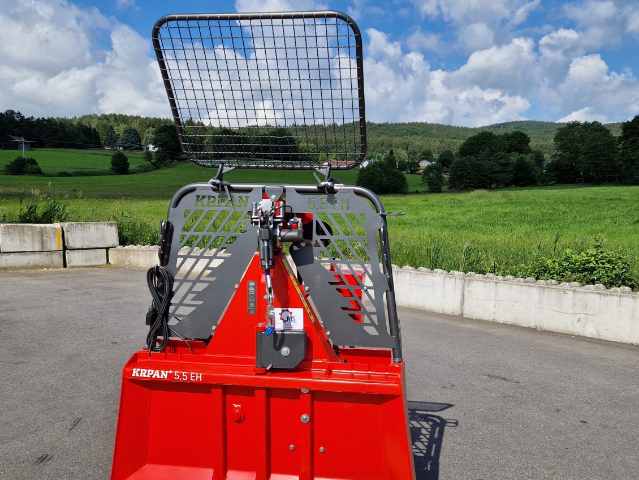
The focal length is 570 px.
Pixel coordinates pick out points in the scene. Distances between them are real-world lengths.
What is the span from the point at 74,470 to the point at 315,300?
2235 mm

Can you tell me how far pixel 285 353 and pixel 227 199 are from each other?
105 cm

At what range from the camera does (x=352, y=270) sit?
3.47 metres

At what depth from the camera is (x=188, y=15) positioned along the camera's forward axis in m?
3.55

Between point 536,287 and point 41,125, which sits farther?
point 41,125

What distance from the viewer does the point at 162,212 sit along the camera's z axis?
1985cm

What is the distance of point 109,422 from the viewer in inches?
197

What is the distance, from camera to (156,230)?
51.3 feet

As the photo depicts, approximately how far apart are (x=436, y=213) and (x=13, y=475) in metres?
26.4

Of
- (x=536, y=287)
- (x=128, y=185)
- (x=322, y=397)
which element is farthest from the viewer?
(x=128, y=185)

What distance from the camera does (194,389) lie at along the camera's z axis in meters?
3.51

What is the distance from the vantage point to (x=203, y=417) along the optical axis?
11.6ft

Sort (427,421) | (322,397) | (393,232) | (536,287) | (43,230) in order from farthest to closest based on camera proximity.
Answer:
(393,232)
(43,230)
(536,287)
(427,421)
(322,397)

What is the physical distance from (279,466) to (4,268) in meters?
11.7

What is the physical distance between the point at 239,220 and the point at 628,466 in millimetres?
3465

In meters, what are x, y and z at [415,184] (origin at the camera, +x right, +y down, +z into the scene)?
(9.93, -5.73, 58.79)

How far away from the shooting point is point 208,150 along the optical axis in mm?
4037

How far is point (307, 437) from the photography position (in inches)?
132

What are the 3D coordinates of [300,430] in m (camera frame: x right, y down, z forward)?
(-0.11, 1.13, 3.38)

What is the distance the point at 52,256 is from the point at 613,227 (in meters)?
16.7

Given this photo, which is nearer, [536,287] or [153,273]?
[153,273]

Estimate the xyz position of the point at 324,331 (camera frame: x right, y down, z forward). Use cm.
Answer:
(4, 57, 355)

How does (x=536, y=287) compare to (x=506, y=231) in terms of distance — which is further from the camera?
(x=506, y=231)
